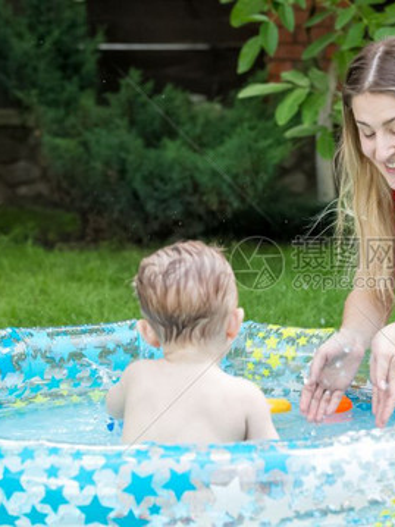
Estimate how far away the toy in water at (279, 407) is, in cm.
280.1
